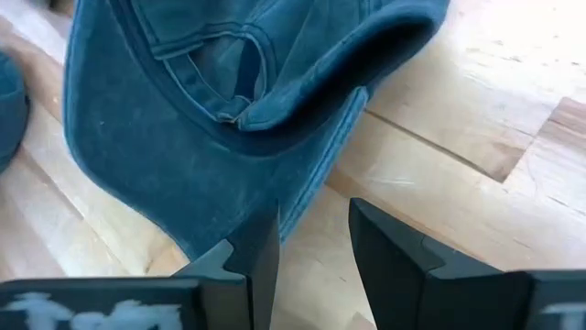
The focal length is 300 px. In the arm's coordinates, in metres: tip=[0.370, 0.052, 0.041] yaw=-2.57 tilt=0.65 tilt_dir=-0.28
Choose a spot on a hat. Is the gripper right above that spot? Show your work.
Hat: at (221, 86)
Where the gripper would land: (356, 210)
Error right in the image ≈ -0.079 m
Error up in the image ≈ 0.075 m
Image right, in the arm's axes = (cos(yaw), sin(yaw)) = (cos(-2.57), sin(-2.57)) = (-0.841, -0.541)
Image up, in the arm's axes = (-sin(yaw), cos(yaw)) = (0.541, -0.841)
Move = error right × image right + error up × image up = -0.079 × (-0.841, -0.541) + 0.075 × (0.541, -0.841) = (0.107, -0.020) m
New position = tip + move = (0.370, 0.052) + (0.107, -0.020) = (0.477, 0.032) m
Length of the move = √(0.107² + (-0.020)²) = 0.109 m
Lined up (within 0.02 m)? 0.109 ≥ 0.02, so no
